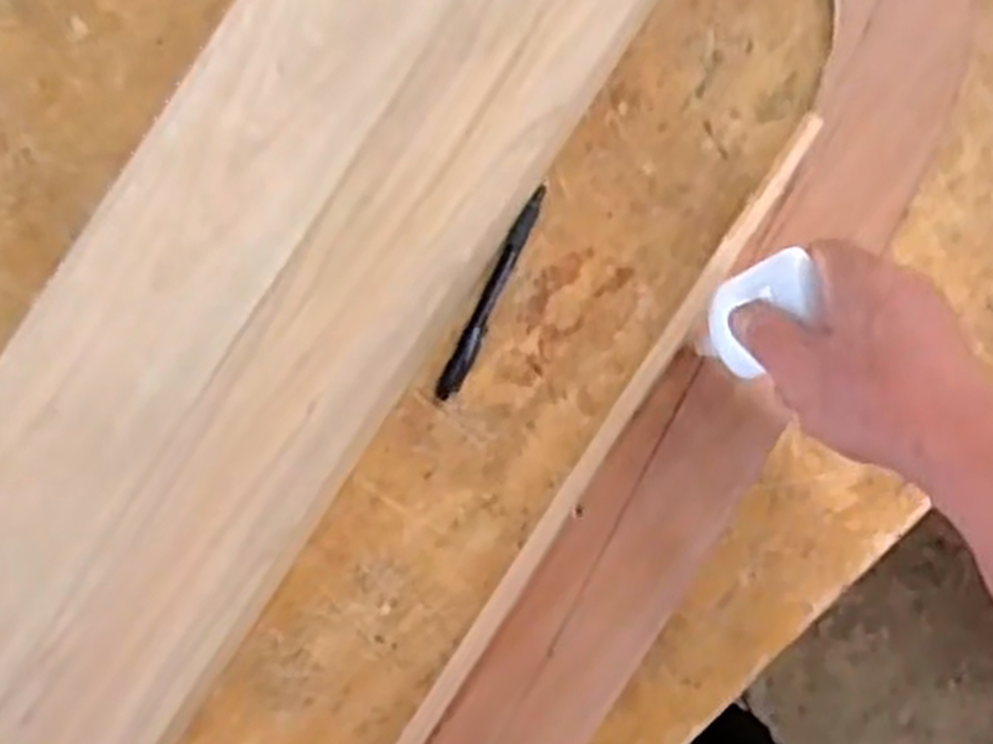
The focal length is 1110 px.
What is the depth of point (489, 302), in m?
0.610
